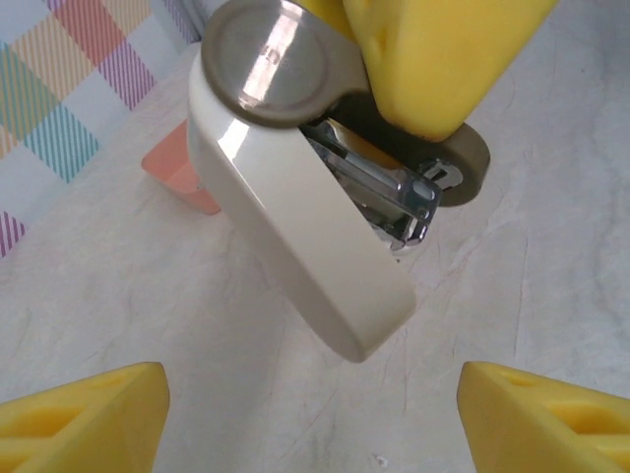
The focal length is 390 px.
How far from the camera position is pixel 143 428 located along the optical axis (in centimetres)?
8.1

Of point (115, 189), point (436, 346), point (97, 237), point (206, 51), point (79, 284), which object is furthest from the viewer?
point (115, 189)

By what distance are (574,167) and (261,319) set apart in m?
0.30

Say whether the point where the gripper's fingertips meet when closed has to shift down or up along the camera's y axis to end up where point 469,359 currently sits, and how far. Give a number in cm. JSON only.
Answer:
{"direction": "down", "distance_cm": 4.9}

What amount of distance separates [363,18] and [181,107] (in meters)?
0.61

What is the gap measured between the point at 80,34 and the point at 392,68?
2.306ft

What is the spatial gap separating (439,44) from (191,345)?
32.8cm

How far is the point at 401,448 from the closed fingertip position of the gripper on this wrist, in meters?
0.19

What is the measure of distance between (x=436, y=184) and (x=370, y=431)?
0.23m

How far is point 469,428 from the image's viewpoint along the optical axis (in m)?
0.09

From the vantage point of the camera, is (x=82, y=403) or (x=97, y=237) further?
(x=97, y=237)

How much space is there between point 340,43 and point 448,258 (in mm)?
273

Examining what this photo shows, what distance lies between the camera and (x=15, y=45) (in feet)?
1.70

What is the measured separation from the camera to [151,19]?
706mm

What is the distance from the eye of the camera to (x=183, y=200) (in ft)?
1.52

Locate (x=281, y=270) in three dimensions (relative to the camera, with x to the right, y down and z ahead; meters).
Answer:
(-0.005, 0.006, 0.073)

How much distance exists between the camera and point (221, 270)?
382mm

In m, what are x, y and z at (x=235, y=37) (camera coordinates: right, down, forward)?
(-0.012, -0.034, 0.065)

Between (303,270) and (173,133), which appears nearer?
(303,270)

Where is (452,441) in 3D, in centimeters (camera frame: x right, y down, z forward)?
(8.9, 12.8, 23.9)

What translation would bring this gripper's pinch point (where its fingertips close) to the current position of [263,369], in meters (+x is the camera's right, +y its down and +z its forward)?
(-0.037, 0.069, 0.214)

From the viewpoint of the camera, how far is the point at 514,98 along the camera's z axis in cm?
40.5

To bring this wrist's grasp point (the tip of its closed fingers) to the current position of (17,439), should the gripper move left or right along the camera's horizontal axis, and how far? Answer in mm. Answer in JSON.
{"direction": "left", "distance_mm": 46}

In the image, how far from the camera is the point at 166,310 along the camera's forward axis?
0.37 metres

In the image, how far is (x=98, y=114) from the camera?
0.63 m

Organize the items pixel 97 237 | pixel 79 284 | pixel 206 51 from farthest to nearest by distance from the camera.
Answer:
pixel 97 237
pixel 79 284
pixel 206 51
